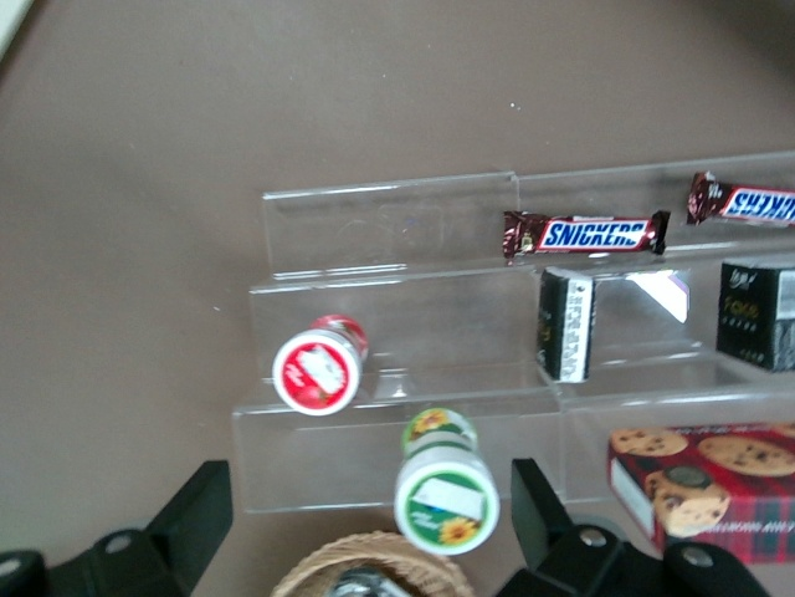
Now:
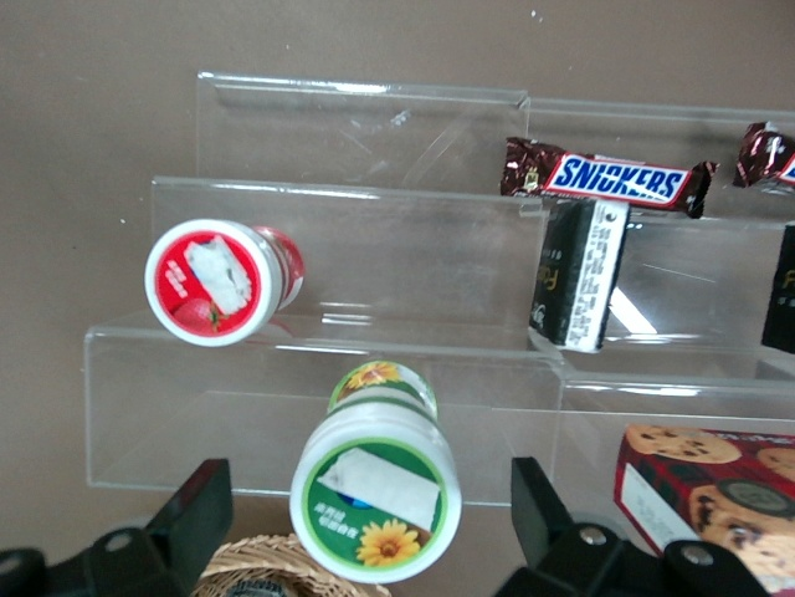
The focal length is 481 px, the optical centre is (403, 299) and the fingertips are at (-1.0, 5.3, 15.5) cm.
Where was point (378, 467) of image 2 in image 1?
[445, 488]
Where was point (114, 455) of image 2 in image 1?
[261, 490]
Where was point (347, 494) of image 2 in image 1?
[429, 505]
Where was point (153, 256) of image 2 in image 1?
[278, 362]
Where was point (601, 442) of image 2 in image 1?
[596, 443]
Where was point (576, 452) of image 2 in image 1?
[580, 450]
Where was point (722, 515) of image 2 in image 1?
[662, 491]
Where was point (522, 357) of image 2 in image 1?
[531, 392]
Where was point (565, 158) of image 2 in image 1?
[550, 224]
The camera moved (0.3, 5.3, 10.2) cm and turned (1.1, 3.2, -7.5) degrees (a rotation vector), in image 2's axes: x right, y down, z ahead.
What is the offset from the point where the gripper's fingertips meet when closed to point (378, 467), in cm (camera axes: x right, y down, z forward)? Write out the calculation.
Same point in image 1: (445, 488)
Lens distortion: small, but the point shifts too little to triangulate reliably
Estimated depth ≈ 14.6 cm
Right of the camera = (x - centre x) * depth / focal length = (378 - 403) * 14.6 / 481 = -0.8 cm
Down from the camera = (y - centre y) * depth / focal length = (467 - 299) * 14.6 / 481 = 5.1 cm
From the fingertips = (right, down, depth) - fingertips = (-0.8, 5.1, 14.6) - (-1.0, 5.3, 15.5) = (0.2, -0.2, -0.9) cm
If I closed now, would that point be between the fingertips? yes
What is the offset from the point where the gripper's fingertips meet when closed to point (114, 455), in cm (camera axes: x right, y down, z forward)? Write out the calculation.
Same point in image 1: (261, 490)
Lens distortion: small
Without the rotation = (261, 490) rotated by (-1.1, -3.2, 7.5) degrees = (205, 482)
Shift in x = 205 - 114 = 91 px
Pixels from centre = 205 - 403 = -198 px
Depth = (focal length * move right - pixels from centre * move ahead) / shift = (481 * 0.3 - (-198) * 10.2) / 91 = (144.3 - (-2019.6)) / 91 = 2163.9 / 91 = 23.8 cm
Right of the camera ≈ -14.5 cm
Down from the camera ≈ 7.8 cm
From the fingertips = (right, down, depth) - fingertips = (-14.5, 7.8, 23.8) - (-1.0, 5.3, 15.5) = (-13.5, 2.5, 8.3) cm
If I closed now, would that point be between the fingertips? no
